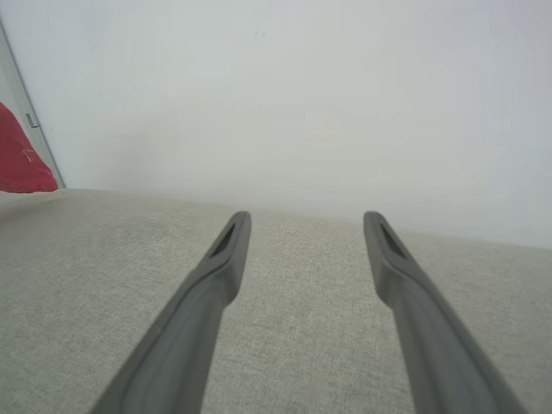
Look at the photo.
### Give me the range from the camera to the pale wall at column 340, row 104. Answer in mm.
471 millimetres

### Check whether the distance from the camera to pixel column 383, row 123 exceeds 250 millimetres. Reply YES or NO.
YES

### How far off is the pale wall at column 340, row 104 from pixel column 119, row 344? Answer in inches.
17.3 inches

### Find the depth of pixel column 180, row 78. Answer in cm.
57.1 centimetres

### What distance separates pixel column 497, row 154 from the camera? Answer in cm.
40.6 centimetres

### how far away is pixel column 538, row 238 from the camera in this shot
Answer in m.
0.428 metres

